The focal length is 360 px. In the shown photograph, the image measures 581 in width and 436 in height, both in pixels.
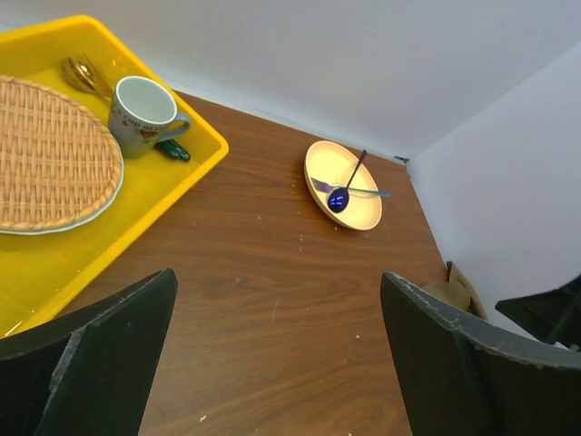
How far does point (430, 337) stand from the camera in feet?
0.309

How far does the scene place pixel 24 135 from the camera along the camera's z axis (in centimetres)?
35.3

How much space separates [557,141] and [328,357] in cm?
67.3

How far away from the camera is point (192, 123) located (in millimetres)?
482

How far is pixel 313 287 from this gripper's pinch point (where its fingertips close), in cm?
41.5

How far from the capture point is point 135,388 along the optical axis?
0.362ft

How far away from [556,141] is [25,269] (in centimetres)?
94.0

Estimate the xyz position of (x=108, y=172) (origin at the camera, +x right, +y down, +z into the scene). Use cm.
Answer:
(-20.5, -5.3, 38.4)

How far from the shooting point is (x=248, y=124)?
2.089 feet

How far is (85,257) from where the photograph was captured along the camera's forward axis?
37.0 cm

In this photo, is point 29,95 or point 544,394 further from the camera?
point 29,95

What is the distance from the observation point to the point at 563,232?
72.3 cm

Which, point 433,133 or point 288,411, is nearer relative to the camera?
point 288,411

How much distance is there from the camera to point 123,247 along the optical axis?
340 millimetres

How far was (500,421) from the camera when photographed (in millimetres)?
64

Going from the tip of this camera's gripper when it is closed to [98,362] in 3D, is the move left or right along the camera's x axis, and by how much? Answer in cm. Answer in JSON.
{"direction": "left", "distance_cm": 4.2}

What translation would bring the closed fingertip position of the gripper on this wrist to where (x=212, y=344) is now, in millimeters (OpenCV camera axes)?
(-90, 121, 267)

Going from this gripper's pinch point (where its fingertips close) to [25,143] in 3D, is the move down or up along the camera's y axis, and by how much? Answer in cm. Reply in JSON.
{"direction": "up", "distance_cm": 10.2}

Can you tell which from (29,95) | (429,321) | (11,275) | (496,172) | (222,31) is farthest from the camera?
(496,172)

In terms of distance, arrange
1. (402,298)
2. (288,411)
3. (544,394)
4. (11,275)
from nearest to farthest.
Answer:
1. (544,394)
2. (402,298)
3. (11,275)
4. (288,411)

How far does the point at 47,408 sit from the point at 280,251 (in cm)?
47.6

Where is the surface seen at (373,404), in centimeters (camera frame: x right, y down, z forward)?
(11.4, 27.2, 52.1)

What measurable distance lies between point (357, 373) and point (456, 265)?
1.604 feet

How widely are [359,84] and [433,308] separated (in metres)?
0.674

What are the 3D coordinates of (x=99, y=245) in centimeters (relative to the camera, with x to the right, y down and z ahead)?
(-21.6, 2.7, 38.5)

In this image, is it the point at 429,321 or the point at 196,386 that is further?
the point at 196,386

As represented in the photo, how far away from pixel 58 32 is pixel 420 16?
1.757 feet
